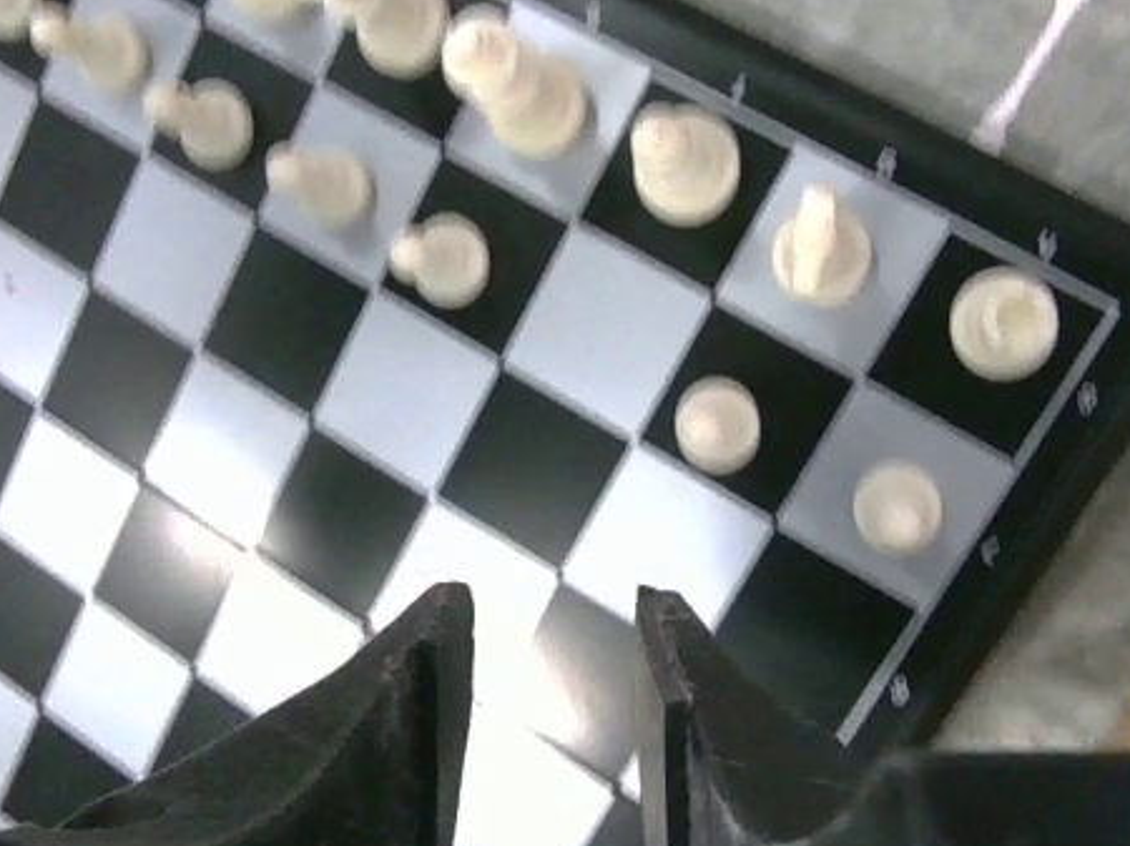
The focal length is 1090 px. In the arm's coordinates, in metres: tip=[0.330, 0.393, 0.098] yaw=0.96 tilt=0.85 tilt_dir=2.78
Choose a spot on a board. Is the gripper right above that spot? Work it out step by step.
Board: pixel (141, 445)
Where the gripper would land: (660, 552)
Offset right in the picture ≈ -0.119 m
Offset up in the picture ≈ 0.019 m
Picture right, in the arm's axes = (cos(yaw), sin(yaw)) = (cos(0.96), sin(0.96)) = (0.574, 0.819)
Picture up, in the arm's axes = (-sin(yaw), cos(yaw)) = (-0.819, 0.574)
Move = offset right × picture right + offset up × picture up = -0.119 × (0.574, 0.819) + 0.019 × (-0.819, 0.574) = (-0.084, -0.087) m
New position = tip + move = (0.330, 0.393) + (-0.084, -0.087) = (0.246, 0.306) m
Distance to move = √((-0.084)² + (-0.087)²) = 0.121 m
Lined up (within 0.02 m)? 0.121 ≥ 0.02, so no
